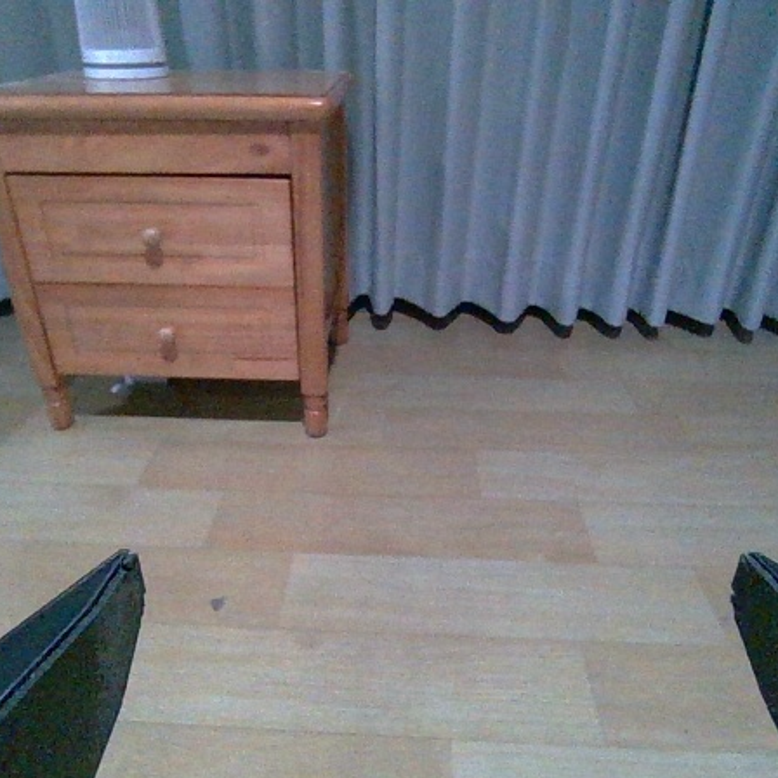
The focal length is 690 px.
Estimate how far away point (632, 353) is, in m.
1.338
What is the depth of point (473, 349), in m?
1.361
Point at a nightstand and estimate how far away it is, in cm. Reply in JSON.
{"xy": [171, 209], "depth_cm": 89.2}
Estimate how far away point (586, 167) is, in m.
1.037
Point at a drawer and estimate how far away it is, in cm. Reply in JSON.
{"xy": [92, 230], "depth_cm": 91.3}
